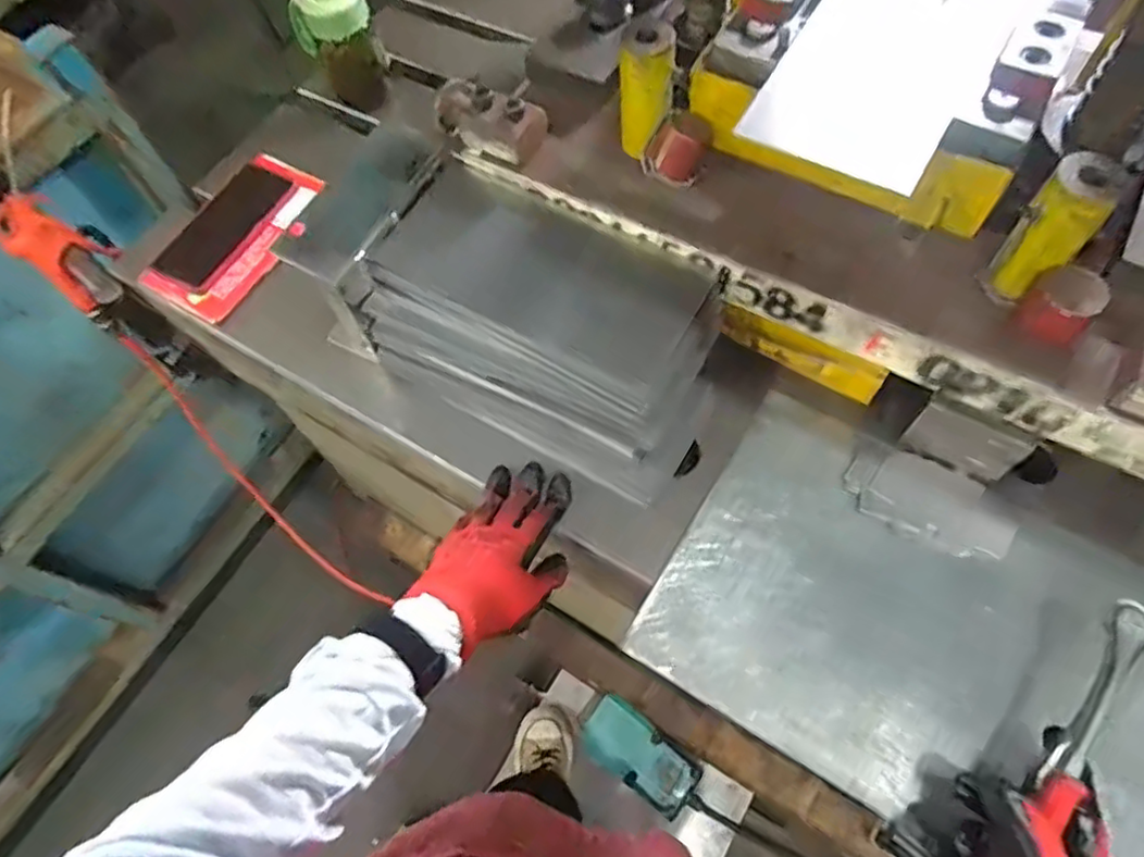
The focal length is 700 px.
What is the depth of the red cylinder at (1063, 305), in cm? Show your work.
Endpoints: (1090, 270), (1036, 337)
Actual size ≈ 5.6 cm
Size in the image = √((1090 − 1036)² + (337 − 270)²) = 86 px
Depth = focal length × actual size ÷ size in the image = 700 × 5.6 ÷ 86 = 45.6 cm
